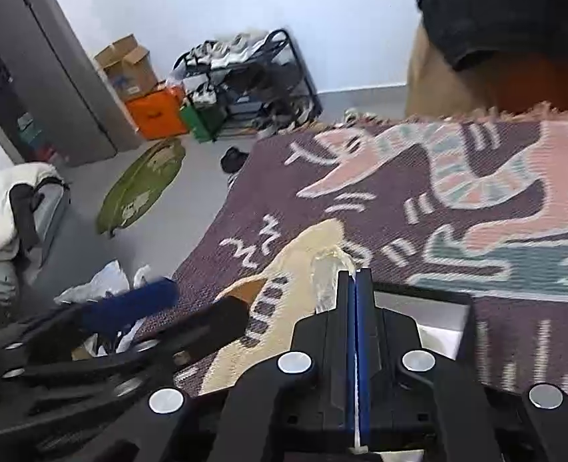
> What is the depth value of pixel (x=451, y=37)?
47.6cm
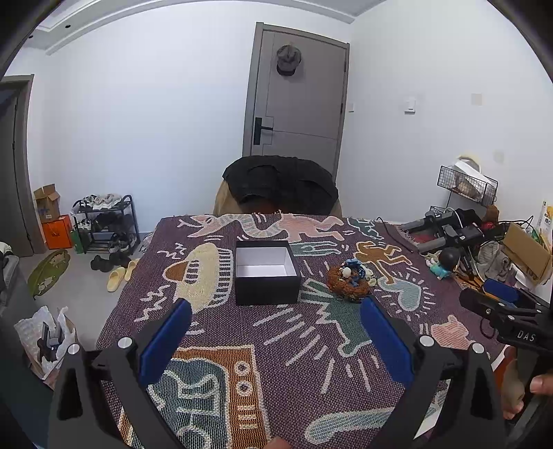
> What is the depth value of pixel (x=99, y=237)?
154.9cm
